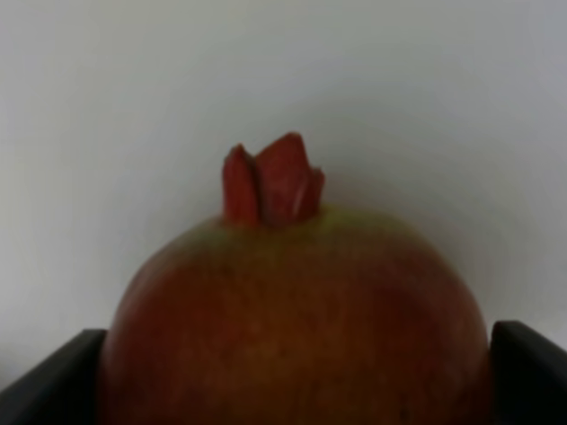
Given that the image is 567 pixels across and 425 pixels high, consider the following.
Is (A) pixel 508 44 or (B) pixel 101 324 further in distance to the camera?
(B) pixel 101 324

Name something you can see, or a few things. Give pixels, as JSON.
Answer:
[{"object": "red fruit", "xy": [294, 331]}]

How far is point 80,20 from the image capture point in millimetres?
147

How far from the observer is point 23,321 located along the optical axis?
162 mm

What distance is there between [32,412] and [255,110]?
9.0 centimetres

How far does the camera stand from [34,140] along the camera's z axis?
0.15 m

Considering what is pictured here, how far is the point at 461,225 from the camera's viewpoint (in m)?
0.15

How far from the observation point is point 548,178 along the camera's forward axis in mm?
145

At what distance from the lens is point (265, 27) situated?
0.14 m

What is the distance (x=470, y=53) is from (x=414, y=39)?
0.01 m

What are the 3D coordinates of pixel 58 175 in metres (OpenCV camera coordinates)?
(-0.063, -0.010, 0.154)

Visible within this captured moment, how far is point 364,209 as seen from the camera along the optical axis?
0.15m

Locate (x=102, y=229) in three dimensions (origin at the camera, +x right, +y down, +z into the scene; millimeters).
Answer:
(-52, 5, 156)

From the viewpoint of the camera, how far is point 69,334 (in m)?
0.16

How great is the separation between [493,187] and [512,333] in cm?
4.7
